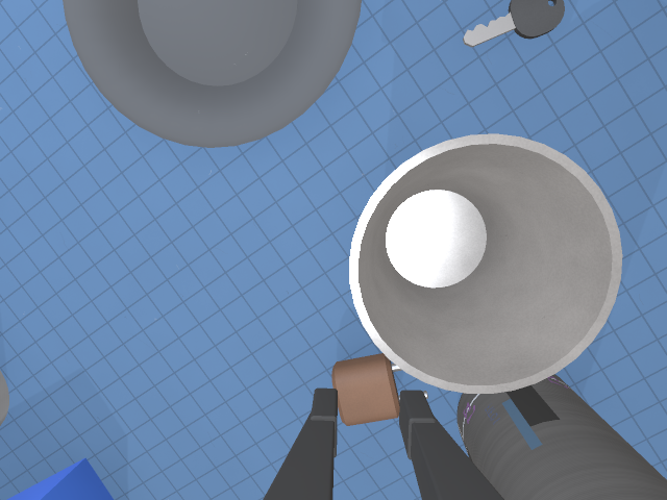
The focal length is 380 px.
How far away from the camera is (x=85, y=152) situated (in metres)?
0.225

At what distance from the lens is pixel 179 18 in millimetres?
206

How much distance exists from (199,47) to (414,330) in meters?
0.184

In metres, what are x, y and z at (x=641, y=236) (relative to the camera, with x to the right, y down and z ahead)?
(0.163, -0.007, 0.204)

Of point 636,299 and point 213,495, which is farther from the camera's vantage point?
point 213,495

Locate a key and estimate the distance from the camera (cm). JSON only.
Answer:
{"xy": [520, 21], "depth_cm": 19.2}

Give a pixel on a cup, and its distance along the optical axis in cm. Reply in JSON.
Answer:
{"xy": [486, 264], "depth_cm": 20.3}

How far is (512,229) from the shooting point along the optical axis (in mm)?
179

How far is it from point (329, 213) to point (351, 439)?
0.455ft

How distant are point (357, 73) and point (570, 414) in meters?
0.191

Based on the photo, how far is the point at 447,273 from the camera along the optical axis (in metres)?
0.212

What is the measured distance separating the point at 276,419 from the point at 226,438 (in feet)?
0.117

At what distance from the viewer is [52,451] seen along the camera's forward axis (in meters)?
0.257

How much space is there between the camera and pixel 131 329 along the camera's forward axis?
9.40 inches

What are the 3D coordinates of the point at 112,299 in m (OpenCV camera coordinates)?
(-0.136, 0.031, 0.237)

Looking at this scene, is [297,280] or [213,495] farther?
[213,495]

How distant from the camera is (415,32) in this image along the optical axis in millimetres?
200

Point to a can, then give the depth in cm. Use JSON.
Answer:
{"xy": [552, 447], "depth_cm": 14.7}

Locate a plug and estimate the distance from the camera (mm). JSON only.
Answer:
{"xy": [366, 390], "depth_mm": 204}

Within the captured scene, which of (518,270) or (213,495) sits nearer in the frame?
(518,270)

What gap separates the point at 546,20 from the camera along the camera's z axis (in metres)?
0.191
